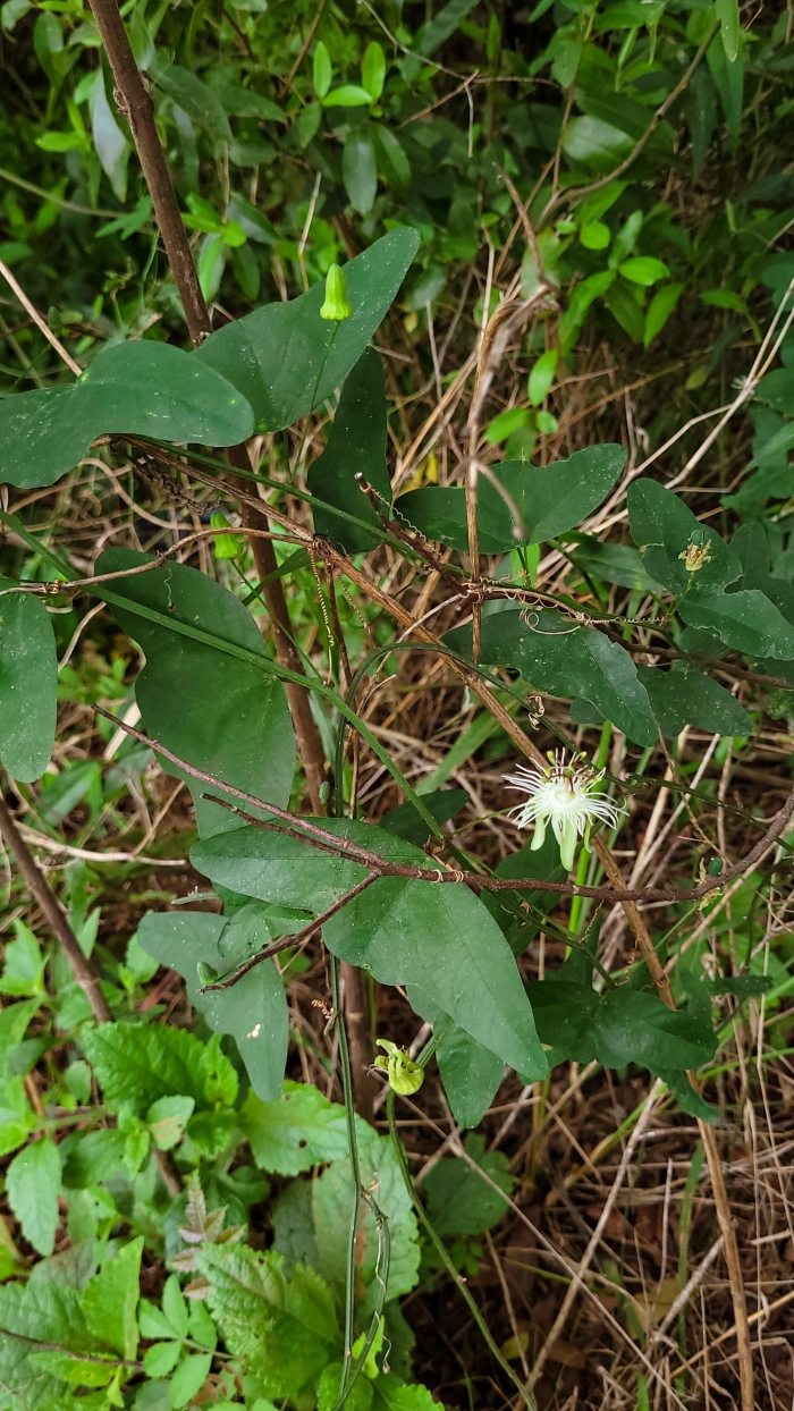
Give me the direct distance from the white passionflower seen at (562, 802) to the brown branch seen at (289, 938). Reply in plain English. Roughly 8.1 cm in a straight line.
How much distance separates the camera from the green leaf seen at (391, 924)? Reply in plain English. Close to 26.2 cm.
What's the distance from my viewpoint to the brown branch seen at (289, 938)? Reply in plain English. About 25.4 cm from the camera.
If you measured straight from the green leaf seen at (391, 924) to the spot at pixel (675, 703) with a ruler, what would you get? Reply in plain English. They're about 12.0 cm apart.
